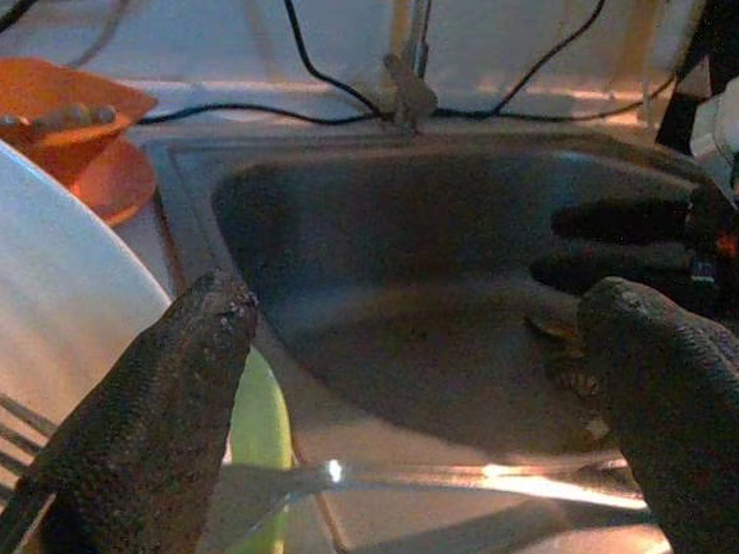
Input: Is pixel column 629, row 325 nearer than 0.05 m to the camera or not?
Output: no
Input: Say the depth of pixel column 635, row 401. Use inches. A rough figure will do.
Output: That's 3 in.
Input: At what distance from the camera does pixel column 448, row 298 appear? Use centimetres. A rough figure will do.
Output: Close to 59 cm.
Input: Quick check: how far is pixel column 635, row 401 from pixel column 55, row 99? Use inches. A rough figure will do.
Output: Around 16 in, point to point.
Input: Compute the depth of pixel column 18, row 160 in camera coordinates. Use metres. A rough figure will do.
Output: 0.14 m or so.
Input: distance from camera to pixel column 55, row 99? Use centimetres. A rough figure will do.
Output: It's about 35 cm away.
